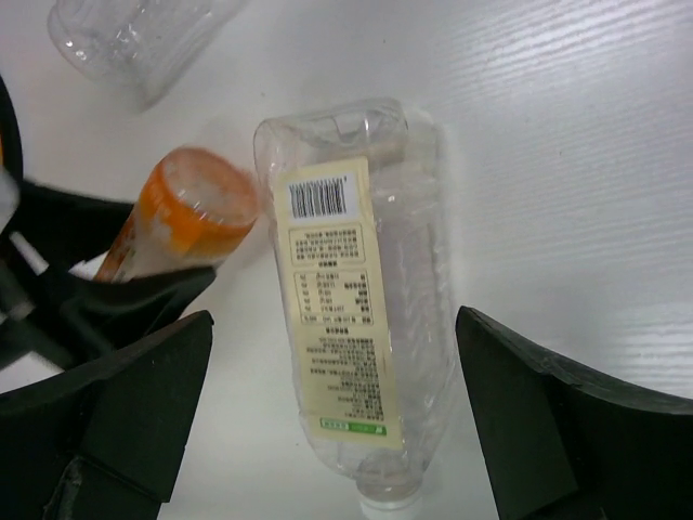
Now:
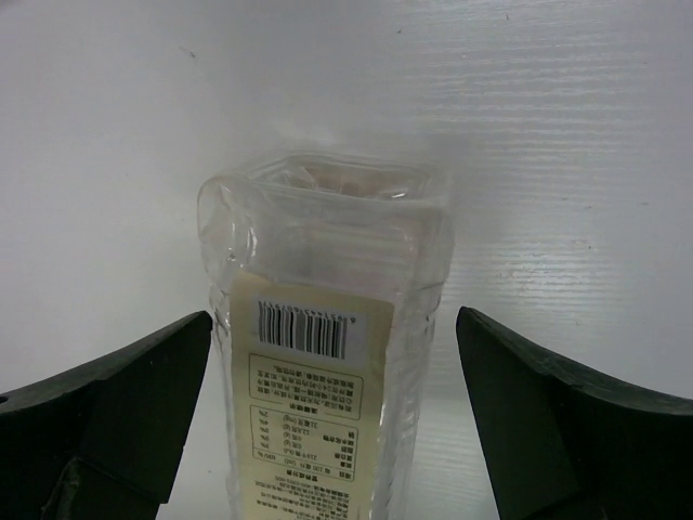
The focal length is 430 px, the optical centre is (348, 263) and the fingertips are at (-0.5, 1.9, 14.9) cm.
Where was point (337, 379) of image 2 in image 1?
[344, 230]
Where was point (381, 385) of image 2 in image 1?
[373, 223]
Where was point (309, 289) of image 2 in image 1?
[318, 167]
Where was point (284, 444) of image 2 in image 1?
[320, 302]
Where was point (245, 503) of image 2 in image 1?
[302, 375]
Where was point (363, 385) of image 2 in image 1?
[361, 228]
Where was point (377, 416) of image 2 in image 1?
[376, 253]
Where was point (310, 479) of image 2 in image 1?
[343, 332]
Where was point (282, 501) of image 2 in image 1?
[327, 363]
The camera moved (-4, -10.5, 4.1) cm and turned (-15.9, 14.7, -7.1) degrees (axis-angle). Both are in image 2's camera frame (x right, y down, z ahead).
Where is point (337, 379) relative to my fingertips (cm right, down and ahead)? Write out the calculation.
In image 1: (344, 230)
Lens distortion: small
Corrected for the turn = (344, 230) rotated by (15.9, -14.7, 7.1) degrees = (239, 92)
Parallax in y = 92 - 379 = -287 px
Pixels from centre = 92 - 263 = -171 px
Depth = (focal length · move down - pixels from centre · move ahead) / parallax = (430 · (-10.5) - (-171) · 4.1) / (-287) = (-4515 - (-701.1)) / (-287) = -3813.9 / (-287) = 13.3 cm
Right of the camera = (x - centre x) · depth / focal length = (337 - 348) · 13.3 / 430 = -0.3 cm
Down from the camera = (y - centre y) · depth / focal length = (379 - 263) · 13.3 / 430 = 3.6 cm
Offset = (right, down, depth) - fingertips = (-0.3, 3.6, 13.3) - (-0.5, 1.9, 14.9) = (0.2, 1.7, -1.6) cm
Between the fingers? yes
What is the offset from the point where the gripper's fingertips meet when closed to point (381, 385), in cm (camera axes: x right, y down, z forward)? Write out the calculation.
In image 1: (373, 223)
Lens distortion: small
Corrected for the turn = (373, 223) rotated by (15.9, -14.7, 7.1) degrees = (272, 90)
Parallax in y = 90 - 385 = -295 px
Pixels from centre = 90 - 263 = -173 px
Depth = (focal length · move down - pixels from centre · move ahead) / parallax = (430 · (-10.5) - (-173) · 4.1) / (-295) = (-4515 - (-709.3)) / (-295) = -3805.7 / (-295) = 12.9 cm
Right of the camera = (x - centre x) · depth / focal length = (381 - 348) · 12.9 / 430 = 1.0 cm
Down from the camera = (y - centre y) · depth / focal length = (385 - 263) · 12.9 / 430 = 3.7 cm
Offset = (right, down, depth) - fingertips = (1.0, 3.7, 12.9) - (-0.5, 1.9, 14.9) = (1.5, 1.8, -2.0) cm
Between the fingers? maybe
